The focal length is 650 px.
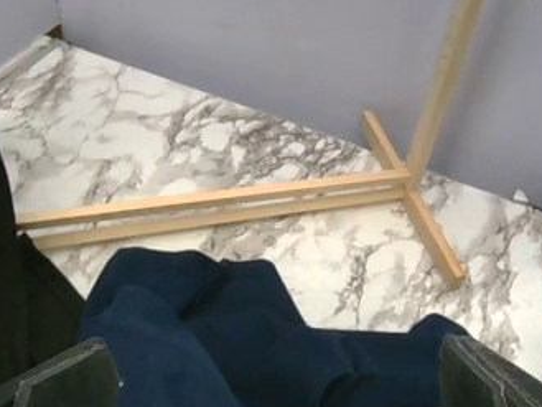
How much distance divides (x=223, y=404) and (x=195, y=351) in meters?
0.028

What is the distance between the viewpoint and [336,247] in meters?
0.681

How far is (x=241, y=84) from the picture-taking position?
89.0cm

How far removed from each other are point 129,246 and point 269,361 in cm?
23.6

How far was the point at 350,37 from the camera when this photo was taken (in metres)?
0.776

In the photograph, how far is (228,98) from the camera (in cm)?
90.8

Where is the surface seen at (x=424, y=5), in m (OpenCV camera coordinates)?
(0.167, -0.213, 0.714)

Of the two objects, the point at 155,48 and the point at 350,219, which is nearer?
the point at 350,219

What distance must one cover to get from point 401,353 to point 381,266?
14.0cm

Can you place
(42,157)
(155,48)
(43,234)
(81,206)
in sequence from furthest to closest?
(155,48), (42,157), (81,206), (43,234)

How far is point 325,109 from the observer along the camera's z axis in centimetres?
85.4

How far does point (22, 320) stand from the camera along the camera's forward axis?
54.9cm

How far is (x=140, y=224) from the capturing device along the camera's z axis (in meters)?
0.660

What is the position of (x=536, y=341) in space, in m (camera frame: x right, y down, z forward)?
(0.261, 0.136, 0.611)

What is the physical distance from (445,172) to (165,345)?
1.985 feet

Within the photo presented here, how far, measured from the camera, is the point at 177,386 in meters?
0.285

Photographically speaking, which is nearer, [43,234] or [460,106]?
[43,234]

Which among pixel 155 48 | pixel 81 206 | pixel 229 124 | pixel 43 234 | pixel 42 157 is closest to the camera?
pixel 43 234

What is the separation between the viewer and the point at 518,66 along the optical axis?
2.318 ft

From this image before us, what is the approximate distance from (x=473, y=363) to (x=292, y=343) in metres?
0.390

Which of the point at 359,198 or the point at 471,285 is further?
the point at 359,198

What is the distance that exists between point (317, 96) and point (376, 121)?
89mm

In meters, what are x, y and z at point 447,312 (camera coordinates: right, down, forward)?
(0.177, 0.109, 0.630)
